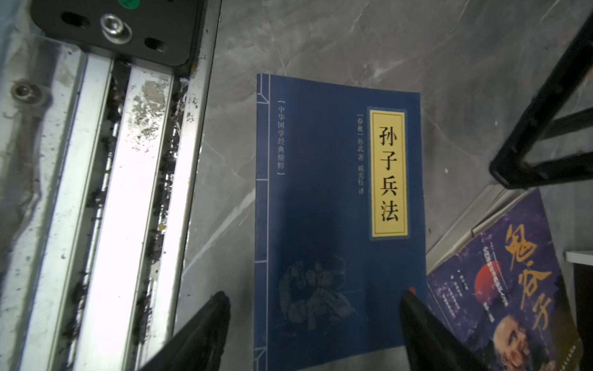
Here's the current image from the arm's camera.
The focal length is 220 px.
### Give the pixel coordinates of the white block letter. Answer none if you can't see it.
none

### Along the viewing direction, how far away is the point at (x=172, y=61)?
131 millimeters.

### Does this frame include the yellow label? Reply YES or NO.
YES.

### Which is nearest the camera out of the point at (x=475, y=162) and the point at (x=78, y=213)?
The point at (x=78, y=213).

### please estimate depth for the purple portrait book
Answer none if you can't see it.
198 millimeters.

